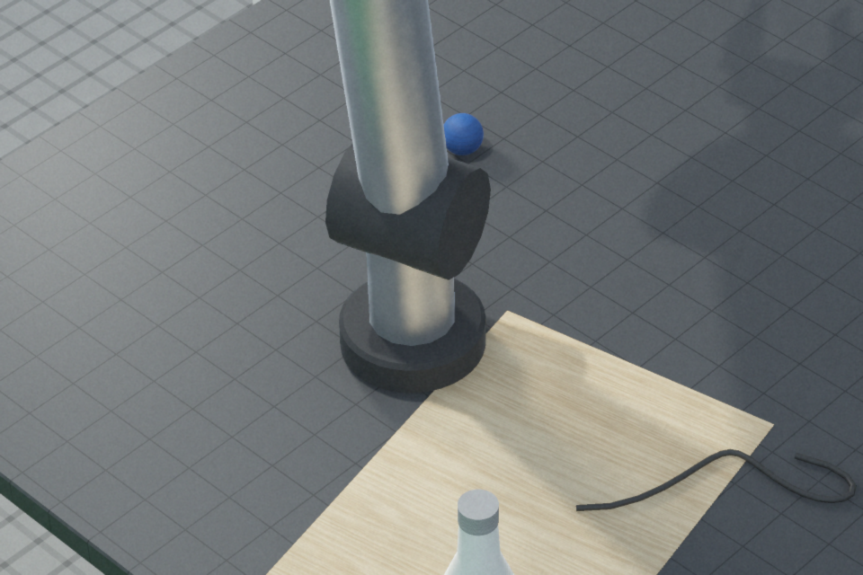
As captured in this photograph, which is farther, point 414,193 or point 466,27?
point 466,27

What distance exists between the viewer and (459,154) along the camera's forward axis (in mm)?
2691

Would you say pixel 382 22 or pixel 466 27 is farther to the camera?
pixel 466 27

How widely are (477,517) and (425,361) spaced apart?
0.414 m

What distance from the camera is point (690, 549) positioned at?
7.656ft

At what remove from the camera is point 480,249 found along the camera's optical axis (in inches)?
102.64

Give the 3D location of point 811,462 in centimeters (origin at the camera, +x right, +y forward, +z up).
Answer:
(31.8, 239.7, -14.7)

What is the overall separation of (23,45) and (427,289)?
184.5cm

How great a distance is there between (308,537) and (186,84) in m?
0.614

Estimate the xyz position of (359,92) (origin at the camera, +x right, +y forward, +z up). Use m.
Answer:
(-0.057, 2.256, 0.154)

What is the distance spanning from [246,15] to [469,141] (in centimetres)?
32.3

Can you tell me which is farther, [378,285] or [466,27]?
[466,27]

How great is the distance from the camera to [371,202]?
236.5 cm

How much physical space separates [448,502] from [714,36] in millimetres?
679

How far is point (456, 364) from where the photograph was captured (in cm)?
246.0

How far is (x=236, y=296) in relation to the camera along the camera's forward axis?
2568 millimetres

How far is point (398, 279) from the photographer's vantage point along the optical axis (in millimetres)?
2415

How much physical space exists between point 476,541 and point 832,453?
1.518ft

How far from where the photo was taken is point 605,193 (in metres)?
2.661

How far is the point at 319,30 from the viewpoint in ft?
9.352

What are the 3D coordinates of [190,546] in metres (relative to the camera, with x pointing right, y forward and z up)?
(-0.198, 2.347, -0.213)

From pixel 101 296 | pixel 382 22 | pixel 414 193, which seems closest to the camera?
pixel 382 22

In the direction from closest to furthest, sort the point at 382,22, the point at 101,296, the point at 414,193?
the point at 382,22 < the point at 414,193 < the point at 101,296
